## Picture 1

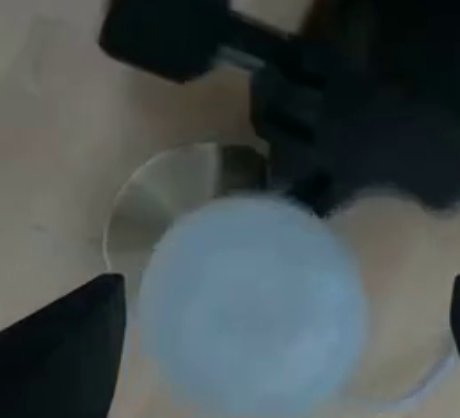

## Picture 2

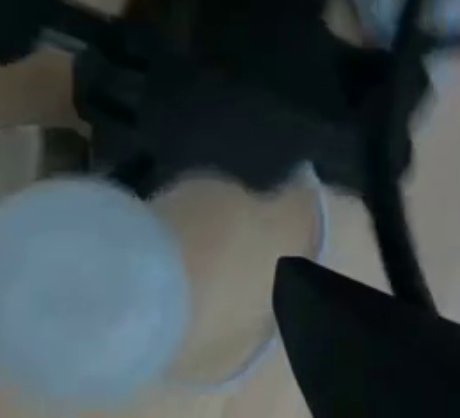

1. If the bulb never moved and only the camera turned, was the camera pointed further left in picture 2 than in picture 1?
No.
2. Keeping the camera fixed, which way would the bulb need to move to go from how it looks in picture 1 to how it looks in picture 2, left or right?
Left.
